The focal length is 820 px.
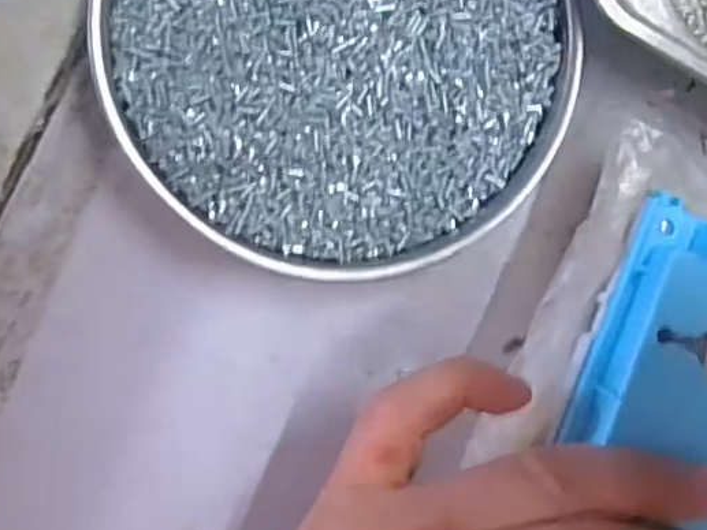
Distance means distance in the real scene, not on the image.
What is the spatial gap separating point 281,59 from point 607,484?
144 mm

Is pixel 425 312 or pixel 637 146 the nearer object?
pixel 637 146

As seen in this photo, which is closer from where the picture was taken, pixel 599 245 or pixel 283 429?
pixel 599 245

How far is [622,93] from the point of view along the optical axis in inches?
10.29

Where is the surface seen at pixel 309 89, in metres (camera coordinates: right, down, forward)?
(-0.013, -0.052, 0.240)

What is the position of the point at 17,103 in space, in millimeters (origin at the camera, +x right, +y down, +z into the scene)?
(-97, -47, 235)

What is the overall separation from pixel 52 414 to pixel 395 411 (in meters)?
0.110

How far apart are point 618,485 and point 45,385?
163 mm

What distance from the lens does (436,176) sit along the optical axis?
24.6 cm

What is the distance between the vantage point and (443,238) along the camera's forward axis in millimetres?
247

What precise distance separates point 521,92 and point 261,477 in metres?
0.143

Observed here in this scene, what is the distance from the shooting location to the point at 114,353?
9.83 inches

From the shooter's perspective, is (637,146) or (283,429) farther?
(283,429)

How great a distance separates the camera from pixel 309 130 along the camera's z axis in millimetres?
240

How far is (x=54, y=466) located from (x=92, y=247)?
6.6 centimetres

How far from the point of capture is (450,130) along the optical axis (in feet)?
0.806

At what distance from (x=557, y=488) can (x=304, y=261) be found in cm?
9.4

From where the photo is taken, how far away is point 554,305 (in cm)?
23.5

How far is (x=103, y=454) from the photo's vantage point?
254mm

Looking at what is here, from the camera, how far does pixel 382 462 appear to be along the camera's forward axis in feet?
0.684

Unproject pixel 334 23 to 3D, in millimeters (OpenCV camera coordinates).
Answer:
(-6, -72, 238)
